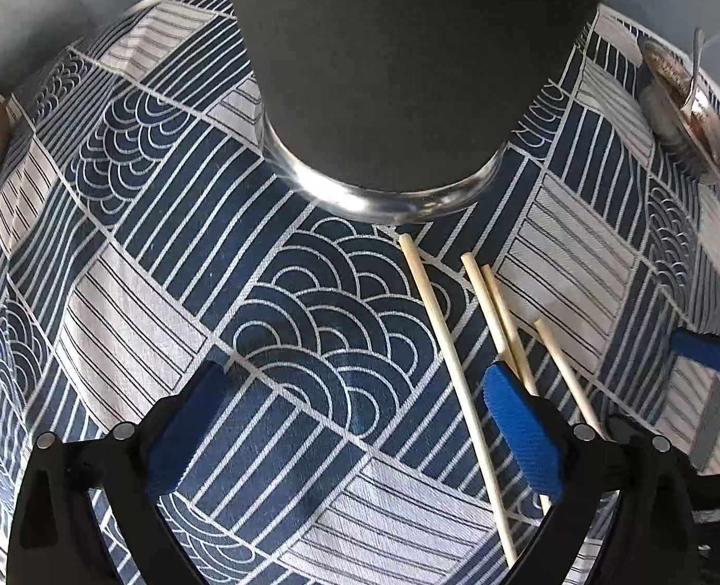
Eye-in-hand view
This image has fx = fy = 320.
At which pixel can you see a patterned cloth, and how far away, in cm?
<156, 311>, 10.9 cm
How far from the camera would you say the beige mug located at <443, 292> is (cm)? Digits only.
not in this picture
